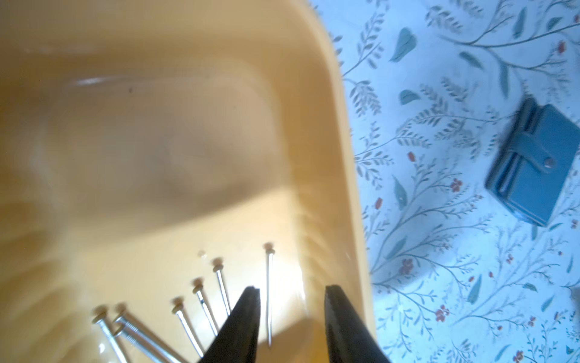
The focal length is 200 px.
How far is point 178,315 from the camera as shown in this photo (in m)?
0.133

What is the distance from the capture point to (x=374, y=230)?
0.177m

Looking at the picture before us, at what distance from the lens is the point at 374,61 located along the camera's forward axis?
16.2 cm

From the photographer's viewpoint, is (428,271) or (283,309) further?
(428,271)

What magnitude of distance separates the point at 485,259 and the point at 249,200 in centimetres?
26.7

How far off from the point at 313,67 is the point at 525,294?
37.3cm

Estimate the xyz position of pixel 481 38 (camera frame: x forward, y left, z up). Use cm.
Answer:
(19.2, -18.2, 12.7)

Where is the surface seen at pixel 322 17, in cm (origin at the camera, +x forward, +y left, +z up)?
(14.6, -2.3, 11.0)

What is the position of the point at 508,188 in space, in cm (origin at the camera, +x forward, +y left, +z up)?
(20.6, -22.2, -0.7)

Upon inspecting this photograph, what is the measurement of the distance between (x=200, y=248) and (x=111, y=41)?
0.390ft

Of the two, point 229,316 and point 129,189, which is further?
point 129,189

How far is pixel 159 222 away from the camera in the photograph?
0.411 feet

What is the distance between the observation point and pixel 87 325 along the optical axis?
11.7 cm

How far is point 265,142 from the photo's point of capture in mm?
139

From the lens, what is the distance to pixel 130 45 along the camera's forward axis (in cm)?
11.1

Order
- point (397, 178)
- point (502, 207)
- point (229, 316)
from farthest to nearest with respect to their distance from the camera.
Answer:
point (502, 207)
point (397, 178)
point (229, 316)

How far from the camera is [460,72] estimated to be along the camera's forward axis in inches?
7.42

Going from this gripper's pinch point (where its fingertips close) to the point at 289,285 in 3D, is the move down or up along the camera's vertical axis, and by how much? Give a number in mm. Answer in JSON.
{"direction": "down", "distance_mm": 24}

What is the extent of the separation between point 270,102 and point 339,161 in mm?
70

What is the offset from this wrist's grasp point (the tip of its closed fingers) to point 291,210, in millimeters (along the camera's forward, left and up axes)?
(54, -1, 30)

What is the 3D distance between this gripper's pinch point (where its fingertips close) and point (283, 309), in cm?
7.3

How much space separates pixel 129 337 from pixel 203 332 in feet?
0.142

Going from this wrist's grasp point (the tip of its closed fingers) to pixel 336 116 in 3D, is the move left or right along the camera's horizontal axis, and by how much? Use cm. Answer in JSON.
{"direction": "right", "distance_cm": 1.9}

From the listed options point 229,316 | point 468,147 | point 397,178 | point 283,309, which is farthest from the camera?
point 468,147

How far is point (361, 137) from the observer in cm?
16.5

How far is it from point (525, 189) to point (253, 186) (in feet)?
0.895

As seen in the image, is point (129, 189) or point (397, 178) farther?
point (397, 178)
